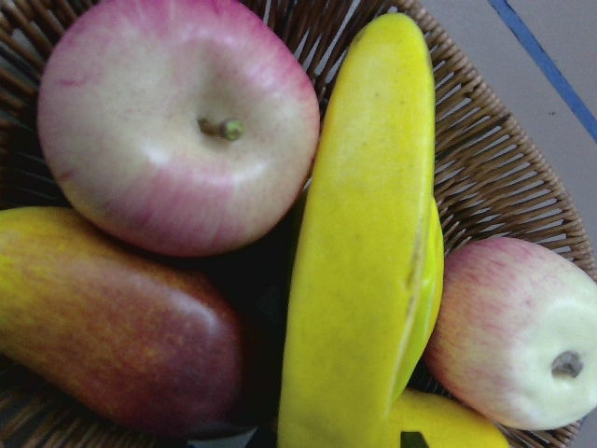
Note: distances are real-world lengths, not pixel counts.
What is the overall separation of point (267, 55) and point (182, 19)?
0.024 meters

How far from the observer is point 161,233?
4.70 inches

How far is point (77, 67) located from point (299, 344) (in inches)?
3.61

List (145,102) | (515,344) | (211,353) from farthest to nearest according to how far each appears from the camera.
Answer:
(515,344) → (211,353) → (145,102)

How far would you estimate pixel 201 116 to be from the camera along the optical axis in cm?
11.6

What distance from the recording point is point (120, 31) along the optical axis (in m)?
0.107

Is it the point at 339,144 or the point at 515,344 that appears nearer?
the point at 339,144

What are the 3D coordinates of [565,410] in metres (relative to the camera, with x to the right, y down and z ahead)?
(0.106, 0.075, 0.172)

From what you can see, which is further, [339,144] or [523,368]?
[523,368]

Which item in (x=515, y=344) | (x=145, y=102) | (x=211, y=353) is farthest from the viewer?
(x=515, y=344)

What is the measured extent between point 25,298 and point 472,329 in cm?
15.4

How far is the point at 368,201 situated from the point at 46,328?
9.4 centimetres

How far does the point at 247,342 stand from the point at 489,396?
0.102m

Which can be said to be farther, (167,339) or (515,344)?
(515,344)

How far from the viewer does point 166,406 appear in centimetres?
12.7

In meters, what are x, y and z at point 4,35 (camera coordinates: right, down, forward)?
(-0.089, -0.057, 0.129)

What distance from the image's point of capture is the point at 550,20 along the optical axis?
9.90 inches

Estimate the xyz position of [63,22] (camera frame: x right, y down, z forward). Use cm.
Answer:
(-7.6, -6.4, 13.9)

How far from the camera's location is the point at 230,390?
133mm

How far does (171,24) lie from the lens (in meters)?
0.109

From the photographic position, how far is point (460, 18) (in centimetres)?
23.1

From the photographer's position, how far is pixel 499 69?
0.242 meters

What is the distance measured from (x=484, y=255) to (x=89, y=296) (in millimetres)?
153
